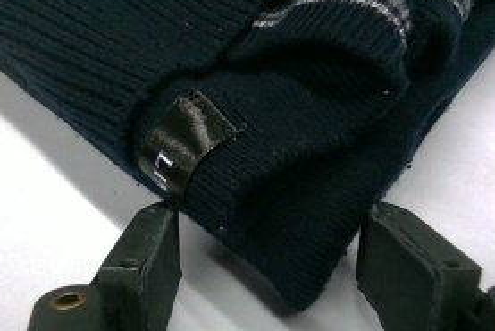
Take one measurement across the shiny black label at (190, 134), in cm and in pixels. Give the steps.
Real size ~ 2.2 cm
Edges: (153, 178), (215, 106)
Size in the image = sqrt((215 - 153)**2 + (178 - 106)**2) = 95 px
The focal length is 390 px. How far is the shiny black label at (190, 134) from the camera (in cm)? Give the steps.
Depth = focal length * real size / size in the image = 390 * 2.2 / 95 = 9.0 cm
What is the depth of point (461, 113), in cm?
13.8
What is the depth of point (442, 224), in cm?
11.7
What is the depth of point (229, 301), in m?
0.11
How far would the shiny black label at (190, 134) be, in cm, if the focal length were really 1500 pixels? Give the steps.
Depth = focal length * real size / size in the image = 1500 * 2.2 / 95 = 34.7 cm
